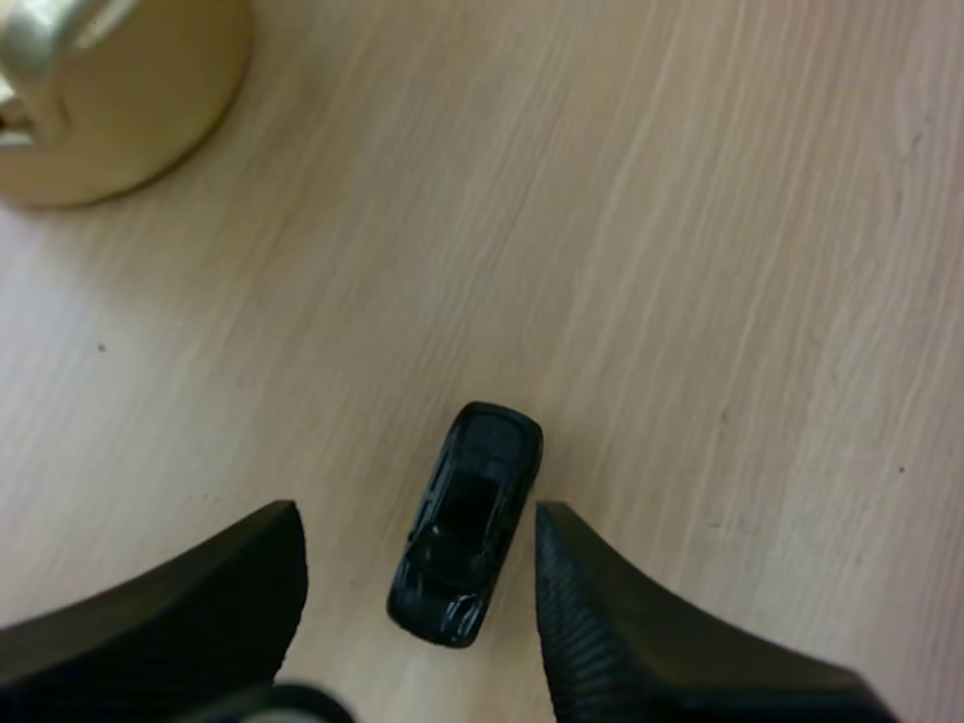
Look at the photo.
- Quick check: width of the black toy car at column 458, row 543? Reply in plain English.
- The real-world width of the black toy car at column 458, row 543 is close to 27 mm.
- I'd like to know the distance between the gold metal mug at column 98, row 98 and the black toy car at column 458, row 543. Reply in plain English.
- Taking depth into account, the gold metal mug at column 98, row 98 and the black toy car at column 458, row 543 are 155 mm apart.
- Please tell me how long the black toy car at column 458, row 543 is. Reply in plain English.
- The span of the black toy car at column 458, row 543 along its longest direction is 66 mm.
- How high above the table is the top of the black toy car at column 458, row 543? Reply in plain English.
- The top of the black toy car at column 458, row 543 is 19 mm above the table.
